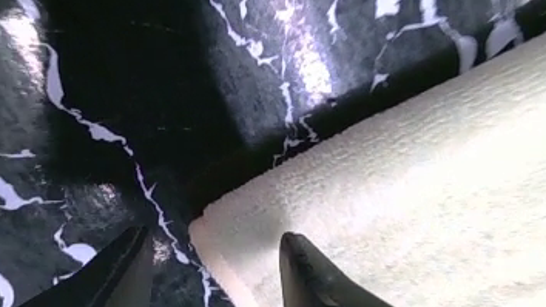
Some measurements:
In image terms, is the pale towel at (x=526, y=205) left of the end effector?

No.

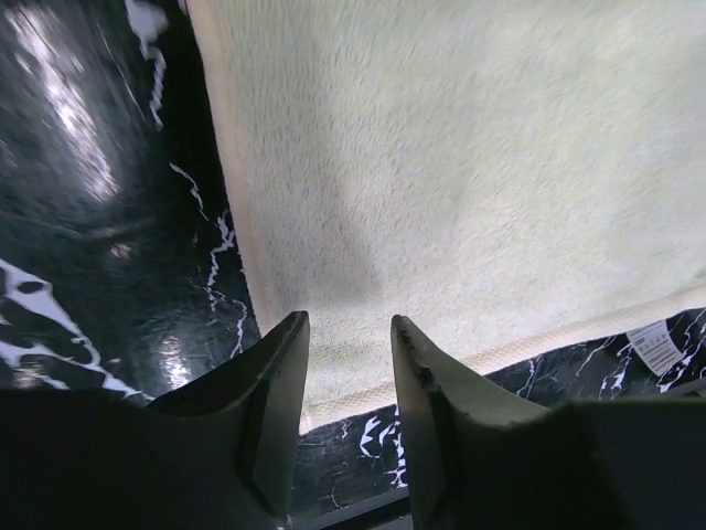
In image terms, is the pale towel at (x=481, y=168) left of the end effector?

No.

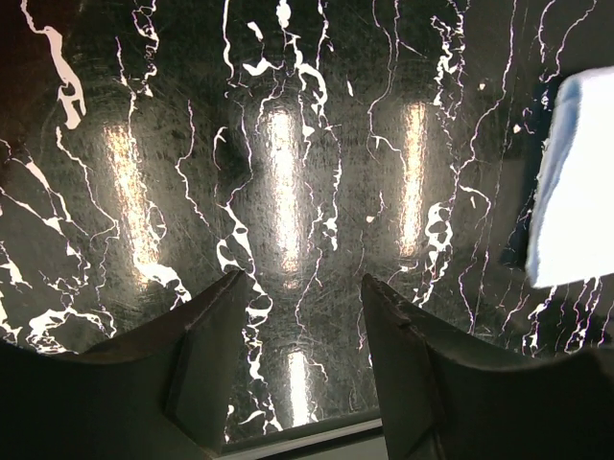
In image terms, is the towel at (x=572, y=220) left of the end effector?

No.

